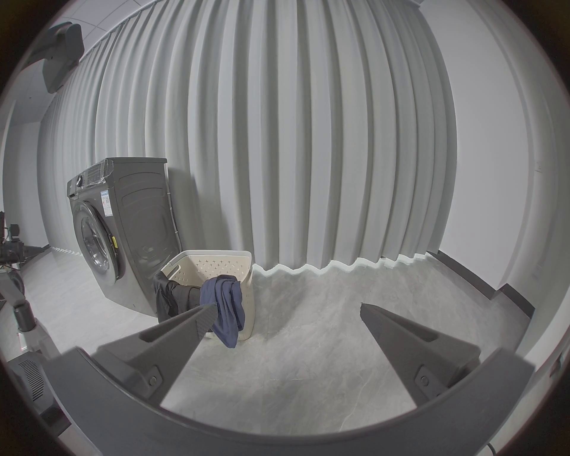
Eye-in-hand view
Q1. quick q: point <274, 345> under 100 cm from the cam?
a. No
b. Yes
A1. b

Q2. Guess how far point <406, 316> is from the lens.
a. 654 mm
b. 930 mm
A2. a

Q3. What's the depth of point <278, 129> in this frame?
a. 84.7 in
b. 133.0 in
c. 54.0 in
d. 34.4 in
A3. d

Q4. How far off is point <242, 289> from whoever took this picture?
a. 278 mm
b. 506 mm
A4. b

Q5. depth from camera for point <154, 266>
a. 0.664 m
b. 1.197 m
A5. a

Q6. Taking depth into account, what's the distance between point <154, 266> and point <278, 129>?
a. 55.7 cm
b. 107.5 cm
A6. b

